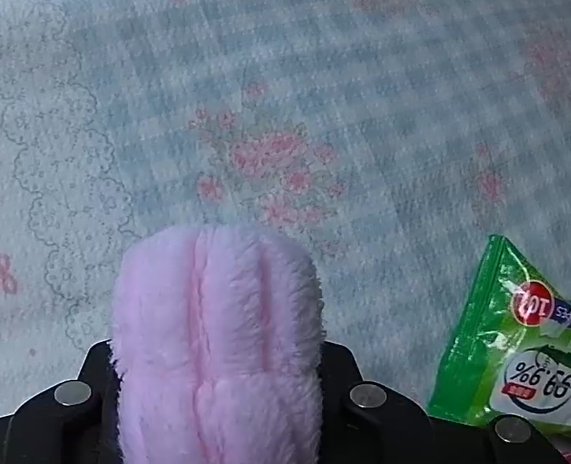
**At what distance from the camera does the green wet-wipe packet at (549, 365) appear, in inches? A rough figure will do. Leave out the unit.**
6

**Depth-wise, how much farther is pixel (346, 291) than the fluffy pink rolled cloth at (218, 377), in inches? A rough figure will do. Leave out the unit.**
4

**Estimate the real-world distance between the green wet-wipe packet at (549, 365) and pixel (346, 291). In inches, please. A rough figure will do. Leave out the unit.**
3

**So which is further, pixel (535, 91) or pixel (476, 461)?**
pixel (535, 91)

**Need depth of the checked floral blanket at (222, 15) from the camera. In inches, please. A rough figure will do. Leave out the unit.**
7

**Pixel (338, 384) or pixel (2, 332), which one's closer?**
pixel (338, 384)

**Which is more close to camera, pixel (100, 194) or pixel (491, 32)?**
pixel (100, 194)

